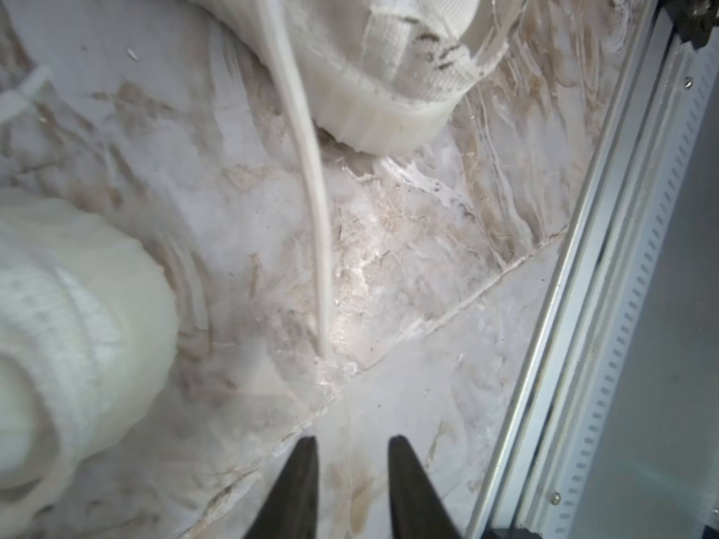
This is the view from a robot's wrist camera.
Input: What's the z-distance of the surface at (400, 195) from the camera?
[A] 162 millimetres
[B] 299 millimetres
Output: [A]
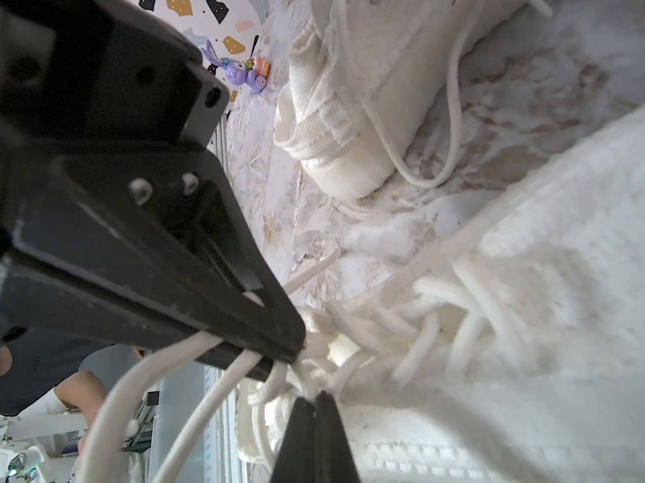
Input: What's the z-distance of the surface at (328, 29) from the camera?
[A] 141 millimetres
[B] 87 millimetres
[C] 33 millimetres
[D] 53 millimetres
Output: [A]
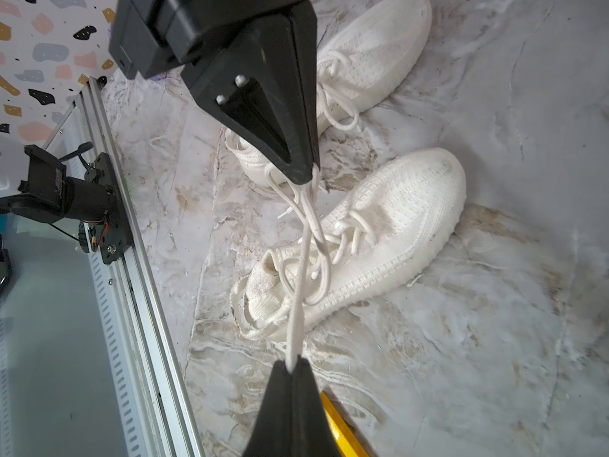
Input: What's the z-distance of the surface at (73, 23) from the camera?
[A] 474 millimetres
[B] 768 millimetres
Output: [A]
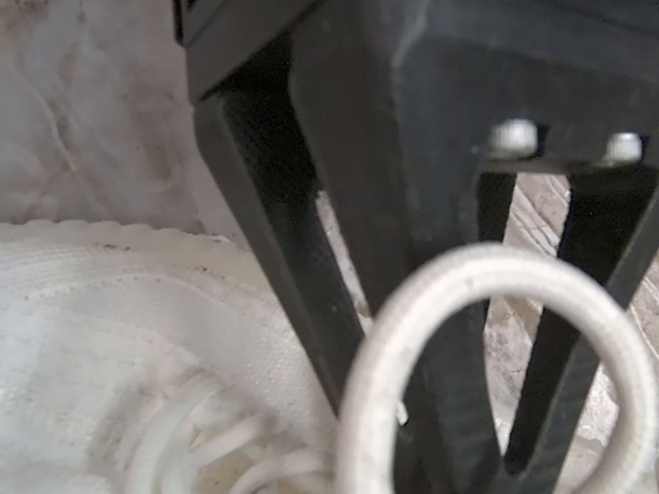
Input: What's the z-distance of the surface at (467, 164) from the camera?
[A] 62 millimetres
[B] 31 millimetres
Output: [A]
